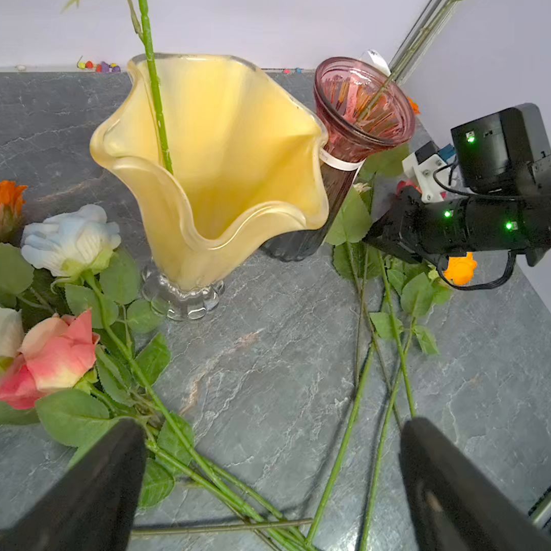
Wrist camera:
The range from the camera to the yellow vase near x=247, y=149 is 27.0 cm.
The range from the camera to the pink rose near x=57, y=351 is 27.0 cm.
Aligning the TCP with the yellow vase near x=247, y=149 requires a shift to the left.
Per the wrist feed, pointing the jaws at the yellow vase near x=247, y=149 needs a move up.
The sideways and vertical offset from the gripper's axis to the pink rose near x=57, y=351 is 16.4 cm left and 10.6 cm down.
